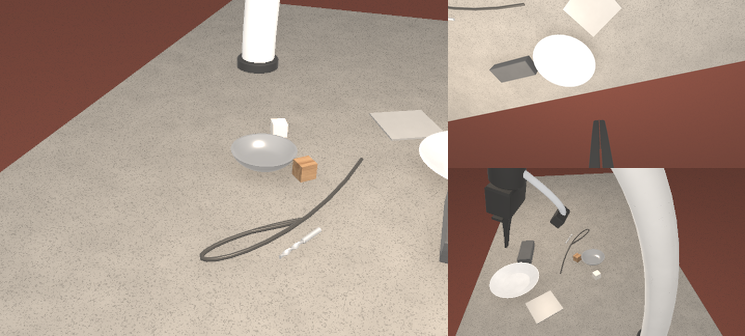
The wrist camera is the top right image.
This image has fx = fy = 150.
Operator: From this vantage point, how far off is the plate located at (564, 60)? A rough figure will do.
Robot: 45 cm
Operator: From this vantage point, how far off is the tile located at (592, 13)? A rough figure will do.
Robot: 35 cm
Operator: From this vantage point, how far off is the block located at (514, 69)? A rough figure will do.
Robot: 44 cm
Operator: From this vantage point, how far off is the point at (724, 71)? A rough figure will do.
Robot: 131 cm
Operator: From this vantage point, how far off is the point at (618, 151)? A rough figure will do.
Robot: 251 cm
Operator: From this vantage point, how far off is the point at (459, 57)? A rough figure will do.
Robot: 46 cm
